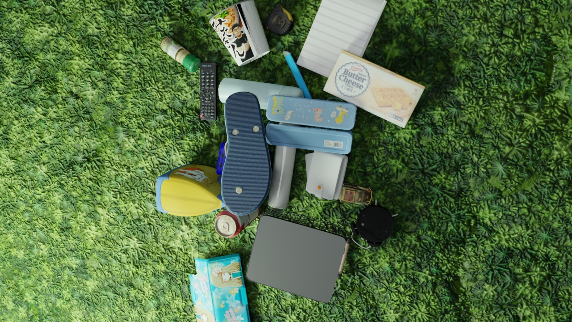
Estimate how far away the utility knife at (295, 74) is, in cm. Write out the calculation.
Opposite edges: (285, 51), (308, 98)
Physical size across the view ≈ 13.0 cm
Size in pixels = √((308 − 285)² + (98 − 51)²) = 52 px
Focal length ≈ 410 px
Depth = focal length × physical size / size in pixels = 410 × 13.0 / 52 = 102.5 cm
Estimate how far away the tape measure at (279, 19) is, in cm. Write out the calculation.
Opposite edges: (287, 10), (273, 33)
Physical size across the view ≈ 6.5 cm
Size in pixels = √((287 − 273)² + (33 − 10)²) = 27 px
Depth = focal length × physical size / size in pixels = 410 × 6.5 / 27 = 98.7 cm
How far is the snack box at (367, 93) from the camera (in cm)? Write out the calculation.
Opposite edges: (332, 69), (415, 107)
Physical size across the view ≈ 21.1 cm
Size in pixels = √((415 − 332)² + (107 − 69)²) = 91 px
Depth = focal length × physical size / size in pixels = 410 × 21.1 / 91 = 95.1 cm
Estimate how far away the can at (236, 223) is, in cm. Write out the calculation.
Opposite edges: (215, 219), (259, 215)
Physical size across the view ≈ 11.0 cm
Size in pixels = √((259 − 215)² + (219 − 215)²) = 44 px
Depth = focal length × physical size / size in pixels = 410 × 11.0 / 44 = 102.5 cm
